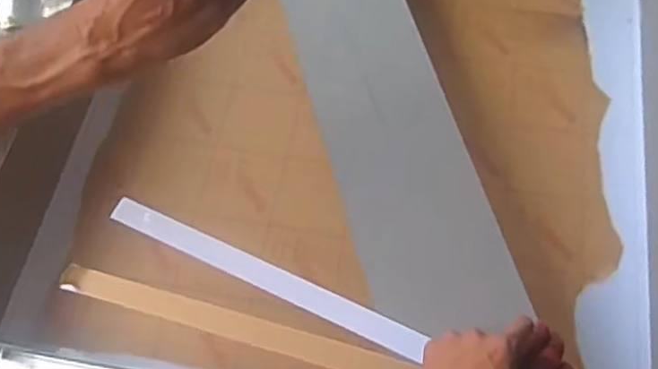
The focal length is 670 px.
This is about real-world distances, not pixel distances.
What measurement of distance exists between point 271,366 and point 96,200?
0.313 meters

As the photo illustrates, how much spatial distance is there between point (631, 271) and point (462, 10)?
44.6cm

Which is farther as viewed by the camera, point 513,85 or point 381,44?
point 513,85

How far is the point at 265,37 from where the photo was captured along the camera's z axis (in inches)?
37.59

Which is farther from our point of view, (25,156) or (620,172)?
(620,172)

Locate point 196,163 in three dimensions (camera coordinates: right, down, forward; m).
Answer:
(-0.178, -0.032, 0.914)

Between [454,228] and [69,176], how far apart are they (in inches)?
19.97

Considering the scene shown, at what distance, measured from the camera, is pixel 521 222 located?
85.0 cm

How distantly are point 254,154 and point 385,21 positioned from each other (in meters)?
0.261

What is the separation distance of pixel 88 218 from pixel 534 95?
62.5 centimetres

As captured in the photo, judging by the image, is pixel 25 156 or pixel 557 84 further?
pixel 557 84

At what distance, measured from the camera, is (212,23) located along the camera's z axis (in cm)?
40.4

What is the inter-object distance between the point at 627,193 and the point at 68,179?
728 millimetres

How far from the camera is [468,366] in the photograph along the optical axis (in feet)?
1.880

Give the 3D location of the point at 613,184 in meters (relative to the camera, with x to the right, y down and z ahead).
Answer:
(0.378, -0.003, 0.871)

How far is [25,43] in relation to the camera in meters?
0.421

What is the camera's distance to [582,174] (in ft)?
2.868

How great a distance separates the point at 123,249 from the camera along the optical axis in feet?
2.840

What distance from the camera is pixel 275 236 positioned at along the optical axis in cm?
87.0

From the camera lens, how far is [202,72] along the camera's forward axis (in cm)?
94.6

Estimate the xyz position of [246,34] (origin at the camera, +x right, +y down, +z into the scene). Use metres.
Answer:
(-0.119, -0.221, 0.956)
